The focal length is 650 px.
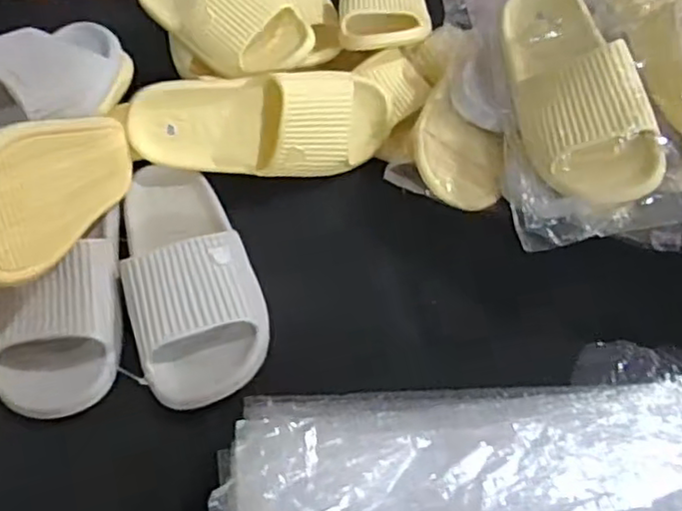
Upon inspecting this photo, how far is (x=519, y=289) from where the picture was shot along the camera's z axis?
585 mm

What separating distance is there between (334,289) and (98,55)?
0.32m

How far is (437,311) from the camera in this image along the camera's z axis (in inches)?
23.80

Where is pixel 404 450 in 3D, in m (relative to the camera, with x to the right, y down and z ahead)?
(0.042, 0.128, 0.423)

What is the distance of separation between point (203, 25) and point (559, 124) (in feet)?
1.32

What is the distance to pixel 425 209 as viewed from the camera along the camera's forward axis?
2.010 ft

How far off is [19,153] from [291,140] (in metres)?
0.24

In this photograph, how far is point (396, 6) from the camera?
724 millimetres

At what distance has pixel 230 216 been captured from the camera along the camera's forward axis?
0.65 meters

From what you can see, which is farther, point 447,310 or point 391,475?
point 447,310

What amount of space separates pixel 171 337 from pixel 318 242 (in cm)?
17.1

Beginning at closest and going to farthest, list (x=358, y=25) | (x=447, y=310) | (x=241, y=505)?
(x=241, y=505) < (x=447, y=310) < (x=358, y=25)

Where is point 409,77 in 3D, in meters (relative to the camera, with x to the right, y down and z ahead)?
(0.077, -0.199, 0.719)

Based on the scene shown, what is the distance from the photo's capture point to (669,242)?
52.9cm

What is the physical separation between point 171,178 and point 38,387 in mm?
239

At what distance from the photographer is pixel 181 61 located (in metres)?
0.80

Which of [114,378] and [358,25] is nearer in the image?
[114,378]

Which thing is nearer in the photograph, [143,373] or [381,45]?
[143,373]

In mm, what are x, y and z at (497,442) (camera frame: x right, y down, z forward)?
(104, 124, 422)

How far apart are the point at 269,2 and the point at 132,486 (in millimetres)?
510

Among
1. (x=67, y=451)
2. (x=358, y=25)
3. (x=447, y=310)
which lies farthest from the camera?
(x=358, y=25)

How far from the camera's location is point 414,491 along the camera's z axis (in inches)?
16.34

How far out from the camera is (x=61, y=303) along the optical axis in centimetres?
55.2
